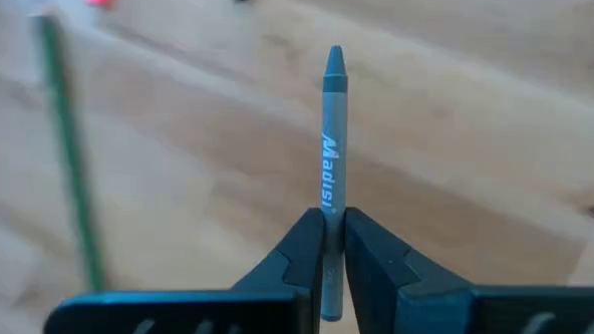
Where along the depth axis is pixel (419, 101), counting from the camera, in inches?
6.0 inches
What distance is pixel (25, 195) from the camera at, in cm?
19.8 centimetres
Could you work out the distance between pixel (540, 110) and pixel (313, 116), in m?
0.104 metres
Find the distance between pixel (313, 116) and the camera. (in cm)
16.3 centimetres
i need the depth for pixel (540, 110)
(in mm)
143 millimetres
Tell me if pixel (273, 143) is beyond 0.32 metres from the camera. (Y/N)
N
